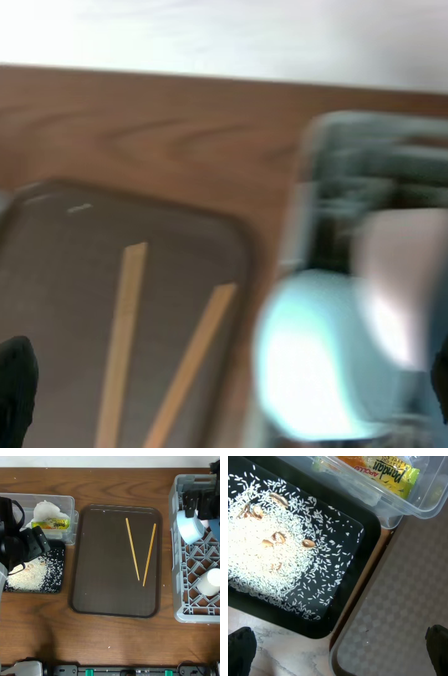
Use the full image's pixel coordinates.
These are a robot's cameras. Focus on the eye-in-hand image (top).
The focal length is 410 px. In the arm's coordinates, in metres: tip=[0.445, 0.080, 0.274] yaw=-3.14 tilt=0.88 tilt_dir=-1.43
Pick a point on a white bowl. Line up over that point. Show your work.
White bowl: at (401, 293)
Where the gripper would land: (276, 395)
Offset right in the image ~ 0.081 m
Offset up in the image ~ 0.059 m
Image right, in the arm's axes = (cos(yaw), sin(yaw)) = (cos(-3.14), sin(-3.14)) = (-1.000, -0.002)
Image up, in the arm's axes = (-sin(yaw), cos(yaw)) = (0.002, -1.000)
Move = offset right * image right + offset up * image up = 0.081 * (-1.000, -0.002) + 0.059 * (0.002, -1.000) = (-0.081, -0.059) m
Goal = tip + move = (0.445, 0.080) + (-0.081, -0.059) = (0.364, 0.021) m
Length of the move = sqrt((-0.081)**2 + (-0.059)**2) = 0.100 m
Lined up to begin with (within 0.02 m)? 0.100 >= 0.02, so no
